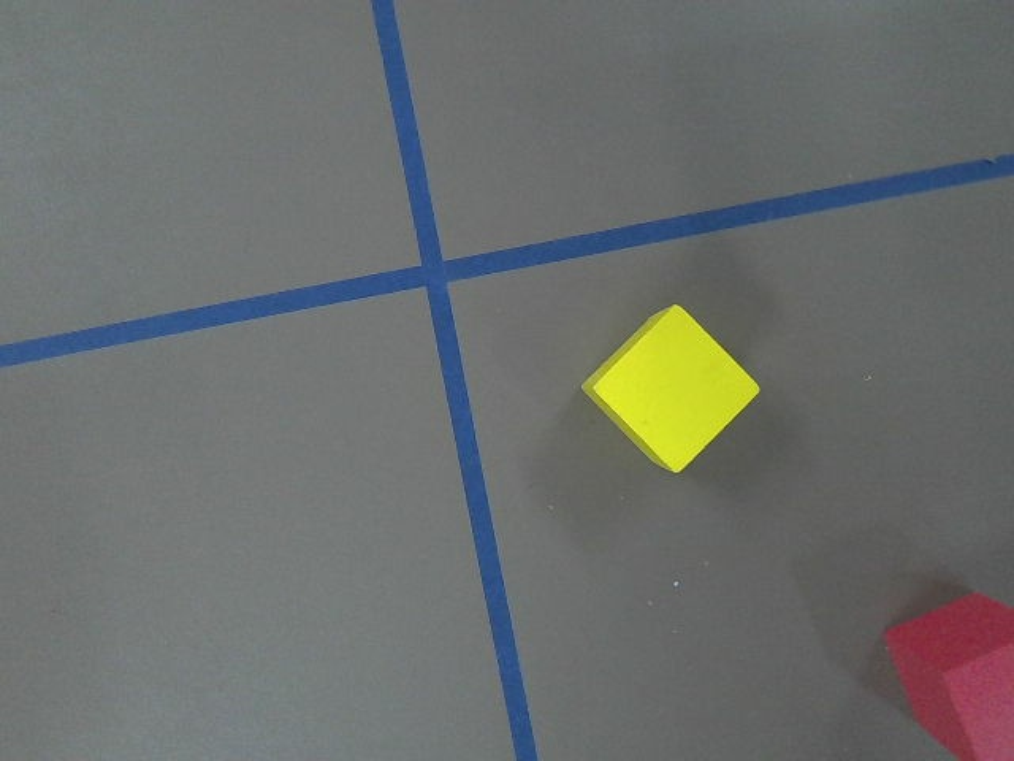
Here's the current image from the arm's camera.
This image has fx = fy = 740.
- Scanning the image from right to left, is the red block seen at <953, 653> passed before the yellow block seen at <670, 387>?
- yes
- In which direction, rightward or leftward from the camera, would a sideways sweep of the red block seen at <953, 653> bring it into contact with the yellow block seen at <670, 387>?
- leftward
- Rejecting the object shown lower in the frame, which of the red block seen at <953, 653> or the yellow block seen at <670, 387> would be chosen?
- the yellow block
